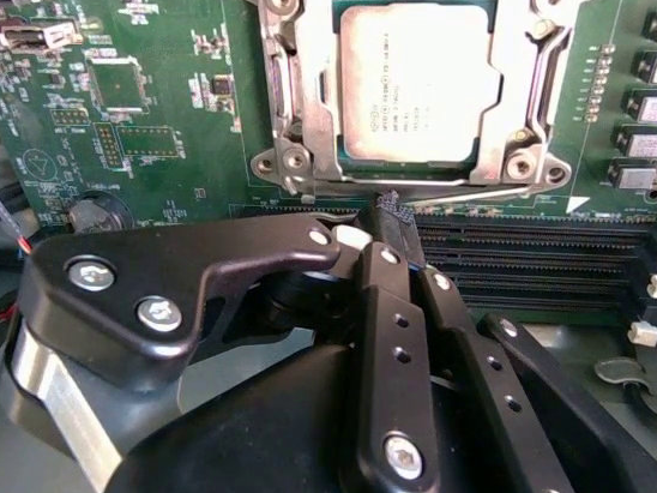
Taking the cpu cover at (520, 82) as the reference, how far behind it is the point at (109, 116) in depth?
3.2 cm
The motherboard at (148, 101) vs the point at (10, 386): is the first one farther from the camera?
yes
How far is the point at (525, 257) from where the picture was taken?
16.2 cm
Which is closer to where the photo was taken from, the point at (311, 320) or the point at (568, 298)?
the point at (311, 320)
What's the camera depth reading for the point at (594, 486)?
8.3 cm
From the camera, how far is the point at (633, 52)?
12.4 cm
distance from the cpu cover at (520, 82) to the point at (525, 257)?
6.2 cm
